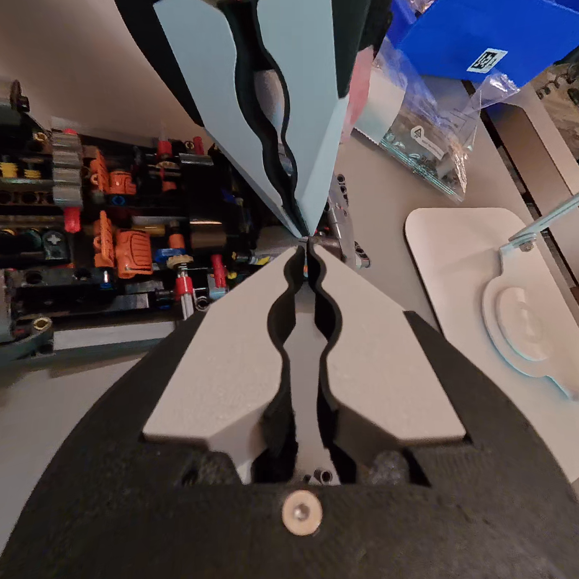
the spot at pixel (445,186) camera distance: 11.8 inches
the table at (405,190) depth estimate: 11.3 inches
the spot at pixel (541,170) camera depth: 15.7 inches
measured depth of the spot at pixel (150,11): 4.6 inches
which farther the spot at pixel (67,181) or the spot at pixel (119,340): the spot at pixel (119,340)
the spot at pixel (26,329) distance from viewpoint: 5.6 inches
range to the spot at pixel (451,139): 11.8 inches
